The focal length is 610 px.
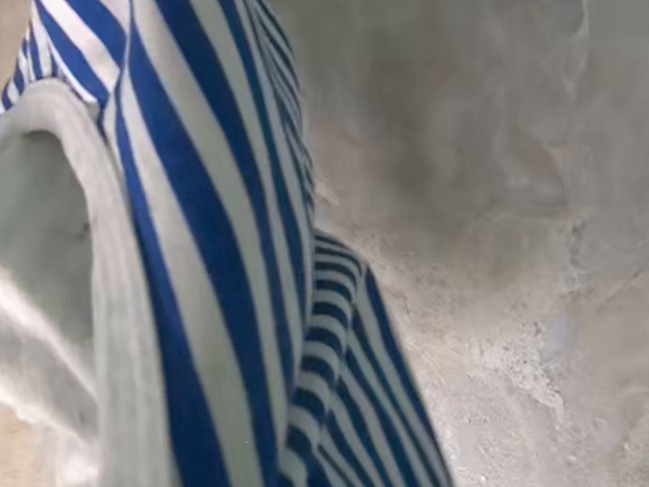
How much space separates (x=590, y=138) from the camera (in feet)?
0.908

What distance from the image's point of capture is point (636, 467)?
0.963ft

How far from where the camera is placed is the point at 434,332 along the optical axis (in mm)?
305

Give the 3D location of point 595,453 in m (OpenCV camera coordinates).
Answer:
(0.103, 0.075, 0.297)

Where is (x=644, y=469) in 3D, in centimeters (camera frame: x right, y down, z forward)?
(11.9, 7.8, 29.3)

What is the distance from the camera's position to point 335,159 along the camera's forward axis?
0.303 meters

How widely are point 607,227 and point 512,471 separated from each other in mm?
105

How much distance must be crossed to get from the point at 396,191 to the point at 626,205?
0.087 m

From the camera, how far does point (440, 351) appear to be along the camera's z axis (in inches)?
12.01

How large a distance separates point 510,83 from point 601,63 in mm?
33

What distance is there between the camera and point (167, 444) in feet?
0.244

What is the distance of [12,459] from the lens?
1.262 feet

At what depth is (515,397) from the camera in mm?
301

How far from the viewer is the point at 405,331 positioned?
308 mm

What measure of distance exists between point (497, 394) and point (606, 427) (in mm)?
39

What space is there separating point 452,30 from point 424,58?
0.052 ft

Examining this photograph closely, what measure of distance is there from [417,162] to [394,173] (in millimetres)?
11

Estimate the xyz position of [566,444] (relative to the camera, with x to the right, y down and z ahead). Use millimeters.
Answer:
(93, 73, 299)
